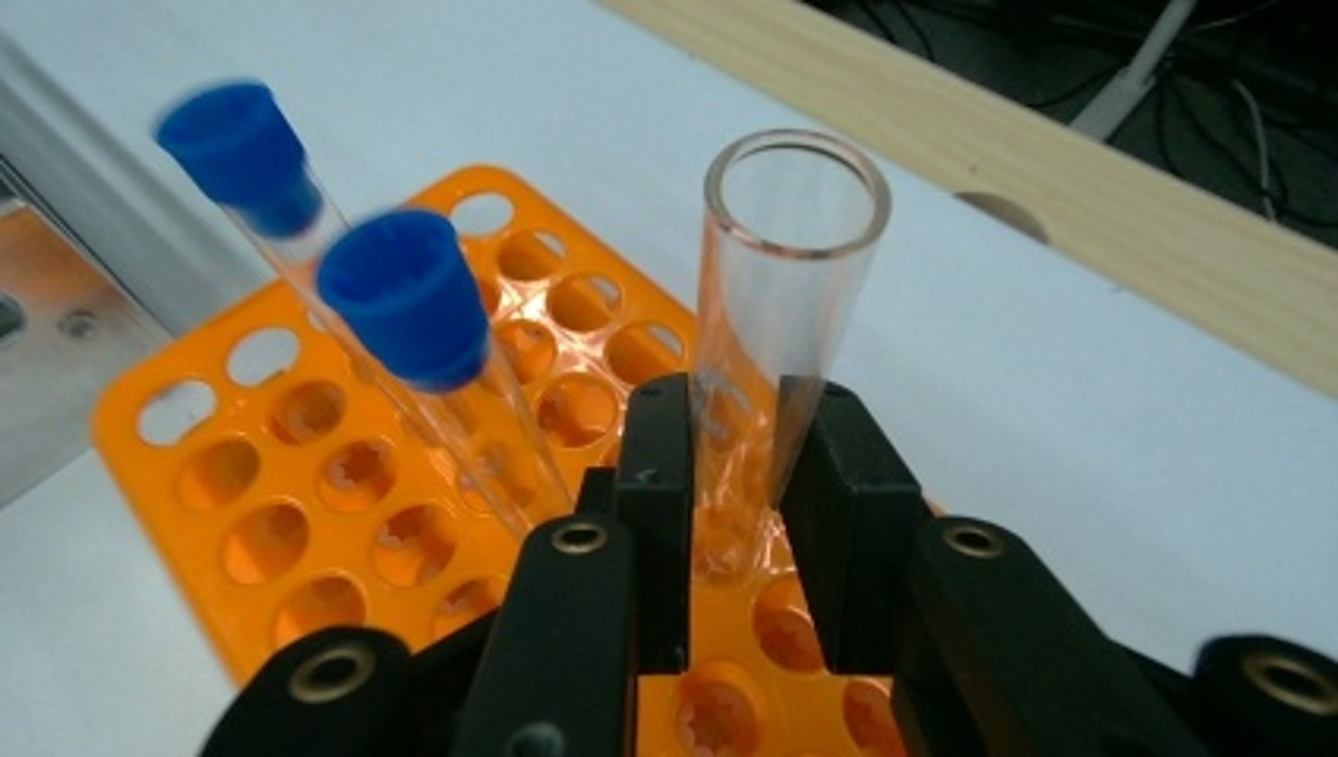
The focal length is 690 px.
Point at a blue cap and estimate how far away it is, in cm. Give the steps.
Pixel: (225, 134)
Edges: (209, 197), (287, 124)
Size in the image = sqrt((287 - 209)**2 + (197 - 124)**2) = 107 px
Actual size ~ 1.6 cm
Depth = focal length * actual size / size in the image = 690 * 1.6 / 107 = 10.3 cm
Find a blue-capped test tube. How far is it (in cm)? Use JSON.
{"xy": [396, 285], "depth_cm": 7.5}
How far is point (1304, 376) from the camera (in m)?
0.24
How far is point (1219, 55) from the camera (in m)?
1.30
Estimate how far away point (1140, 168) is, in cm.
29.8
